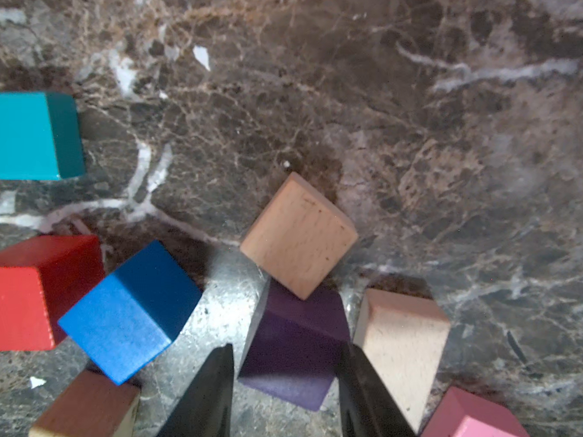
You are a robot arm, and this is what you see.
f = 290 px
Operator: Would you say the tan wedge @ 401,343 is less than 3 cm from the gripper's fingertips? Yes or no?
Robot: No.
Operator: Would you say the blue cube @ 130,312 is less than 3 cm from the gripper's fingertips? Yes or no?
Robot: No.
Operator: Would you say the tan cube @ 300,236 is less than 8 cm from the gripper's fingertips? Yes or no?
Robot: Yes.
Operator: what correction lines the end effector up with the purple cube @ 298,316? horizontal and vertical
Robot: 0.5 cm to the right, 1.1 cm up.
